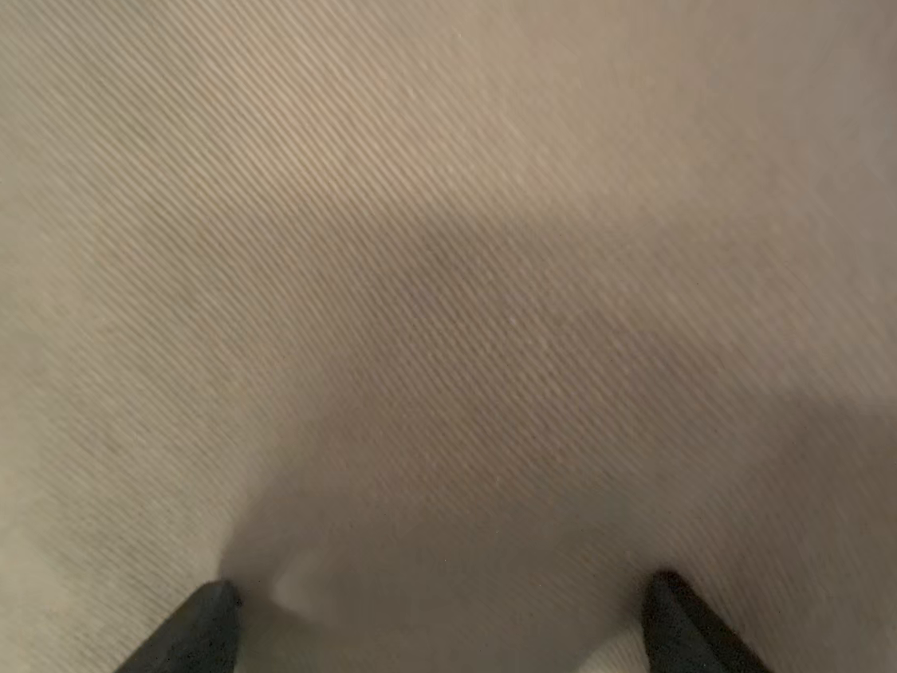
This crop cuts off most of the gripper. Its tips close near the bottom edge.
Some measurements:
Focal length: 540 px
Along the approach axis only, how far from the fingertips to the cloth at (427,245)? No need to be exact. 2 centimetres.
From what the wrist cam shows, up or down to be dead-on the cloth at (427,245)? Up.
